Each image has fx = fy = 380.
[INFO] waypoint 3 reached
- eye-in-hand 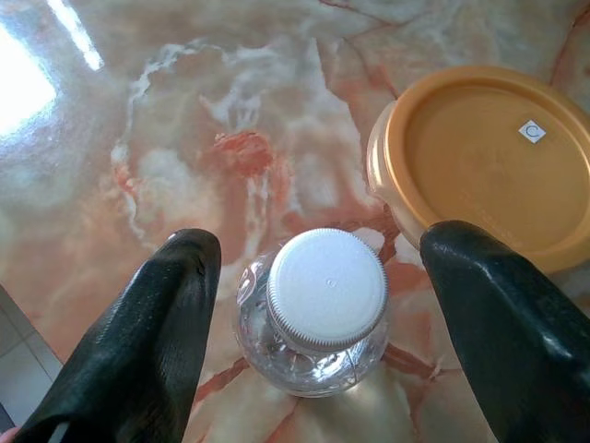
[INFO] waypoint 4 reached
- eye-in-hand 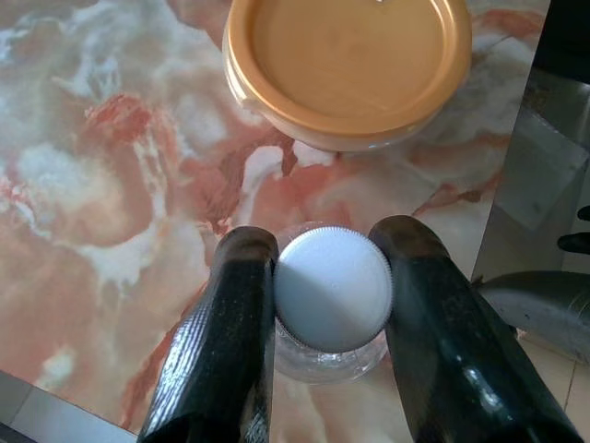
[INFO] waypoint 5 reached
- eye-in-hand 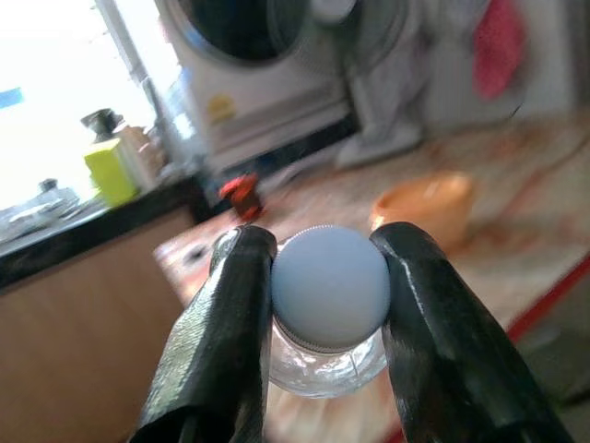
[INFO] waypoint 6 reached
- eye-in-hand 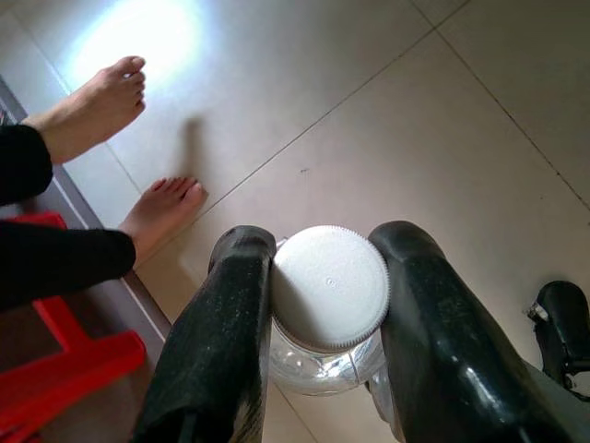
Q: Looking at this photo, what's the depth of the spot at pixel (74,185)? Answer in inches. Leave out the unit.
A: 28.5
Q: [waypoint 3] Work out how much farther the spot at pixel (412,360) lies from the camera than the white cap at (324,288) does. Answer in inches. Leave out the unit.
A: 5.0
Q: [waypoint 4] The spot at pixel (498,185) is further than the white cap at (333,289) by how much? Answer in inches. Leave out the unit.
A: 6.1
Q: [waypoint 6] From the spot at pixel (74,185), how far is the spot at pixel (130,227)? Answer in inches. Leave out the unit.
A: 8.4
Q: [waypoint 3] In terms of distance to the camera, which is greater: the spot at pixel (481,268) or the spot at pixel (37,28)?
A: spot at pixel (37,28)
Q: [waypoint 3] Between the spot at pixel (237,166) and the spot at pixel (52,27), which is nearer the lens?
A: spot at pixel (237,166)
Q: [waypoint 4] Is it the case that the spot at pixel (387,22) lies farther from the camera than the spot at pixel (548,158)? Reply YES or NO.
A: NO
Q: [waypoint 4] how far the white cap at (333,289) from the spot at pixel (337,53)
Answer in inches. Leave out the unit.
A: 6.3
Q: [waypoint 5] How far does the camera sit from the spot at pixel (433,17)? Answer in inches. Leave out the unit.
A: 42.0
